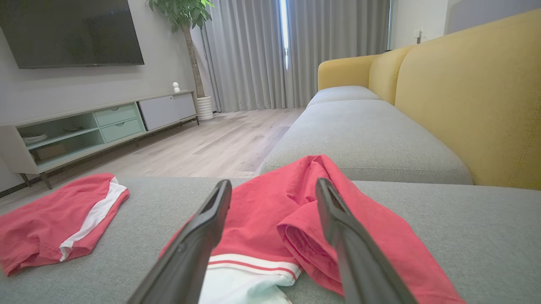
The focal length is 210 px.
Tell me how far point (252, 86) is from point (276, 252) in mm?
3838

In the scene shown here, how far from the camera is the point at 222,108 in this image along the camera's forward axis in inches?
160.24

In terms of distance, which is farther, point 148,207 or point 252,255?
point 148,207

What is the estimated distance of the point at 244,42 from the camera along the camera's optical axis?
3457 mm

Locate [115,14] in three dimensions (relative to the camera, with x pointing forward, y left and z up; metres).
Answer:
(2.116, 1.651, 1.636)

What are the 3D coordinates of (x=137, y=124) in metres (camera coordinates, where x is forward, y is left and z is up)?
(2.143, 1.388, 0.464)

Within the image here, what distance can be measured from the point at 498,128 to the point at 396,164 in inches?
8.95

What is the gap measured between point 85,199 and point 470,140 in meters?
0.91

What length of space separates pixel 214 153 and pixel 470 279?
70.63 inches

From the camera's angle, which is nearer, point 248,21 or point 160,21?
point 160,21

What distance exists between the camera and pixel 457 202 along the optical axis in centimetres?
30.9

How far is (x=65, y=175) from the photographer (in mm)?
1713

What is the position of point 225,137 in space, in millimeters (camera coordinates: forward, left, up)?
(2320, 510, 356)

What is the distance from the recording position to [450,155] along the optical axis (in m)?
0.54

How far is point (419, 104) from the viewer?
0.93 metres

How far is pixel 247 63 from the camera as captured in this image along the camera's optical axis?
3.58 meters

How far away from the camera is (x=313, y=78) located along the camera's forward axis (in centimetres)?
337.5

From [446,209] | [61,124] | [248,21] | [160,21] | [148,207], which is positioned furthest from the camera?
[248,21]

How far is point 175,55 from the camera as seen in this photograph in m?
3.06

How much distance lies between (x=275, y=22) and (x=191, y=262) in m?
3.89

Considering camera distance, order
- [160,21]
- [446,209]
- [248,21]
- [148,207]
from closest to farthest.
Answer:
[446,209], [148,207], [160,21], [248,21]

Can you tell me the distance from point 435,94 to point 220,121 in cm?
280.9
